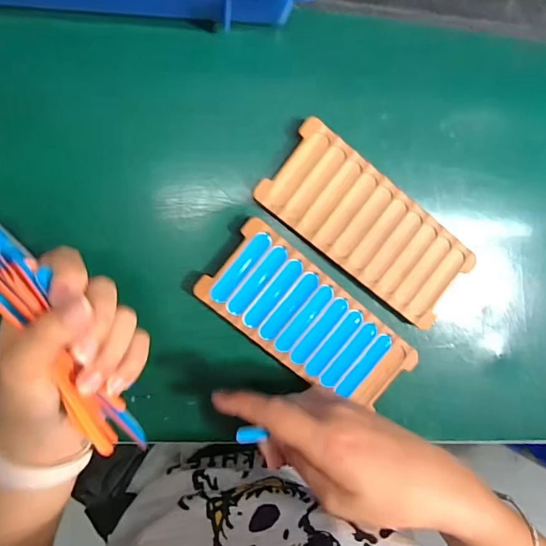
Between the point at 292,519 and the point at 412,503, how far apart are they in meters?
0.075

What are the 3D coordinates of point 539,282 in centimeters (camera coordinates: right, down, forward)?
(31.9, 1.1, 51.4)

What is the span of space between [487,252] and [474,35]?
281 millimetres

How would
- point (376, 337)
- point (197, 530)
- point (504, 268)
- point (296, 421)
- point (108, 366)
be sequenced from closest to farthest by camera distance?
point (108, 366) < point (296, 421) < point (197, 530) < point (376, 337) < point (504, 268)

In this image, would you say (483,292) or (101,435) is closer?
(101,435)

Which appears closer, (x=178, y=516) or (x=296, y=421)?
(x=296, y=421)

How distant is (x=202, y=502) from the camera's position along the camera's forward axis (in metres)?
0.303

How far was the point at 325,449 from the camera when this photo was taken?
0.253 meters

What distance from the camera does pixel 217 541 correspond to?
28.2 centimetres

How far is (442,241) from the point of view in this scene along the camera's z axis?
341 mm

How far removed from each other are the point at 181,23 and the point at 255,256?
181mm

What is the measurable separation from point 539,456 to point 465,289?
442 millimetres

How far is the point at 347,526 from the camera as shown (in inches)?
10.13

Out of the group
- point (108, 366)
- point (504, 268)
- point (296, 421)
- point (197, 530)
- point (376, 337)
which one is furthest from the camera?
point (504, 268)

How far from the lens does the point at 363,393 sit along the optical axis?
345 millimetres

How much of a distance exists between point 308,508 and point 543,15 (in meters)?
0.413

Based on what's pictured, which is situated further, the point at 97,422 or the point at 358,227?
the point at 358,227

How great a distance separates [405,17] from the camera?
33.2cm

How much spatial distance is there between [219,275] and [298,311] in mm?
68

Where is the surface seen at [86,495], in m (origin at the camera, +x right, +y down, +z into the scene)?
(-0.209, 0.250, 0.482)

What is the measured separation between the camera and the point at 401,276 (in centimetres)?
34.0

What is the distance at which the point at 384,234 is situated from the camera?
13.19 inches

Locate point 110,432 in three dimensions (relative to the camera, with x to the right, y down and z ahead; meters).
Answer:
(-0.092, 0.090, 0.242)
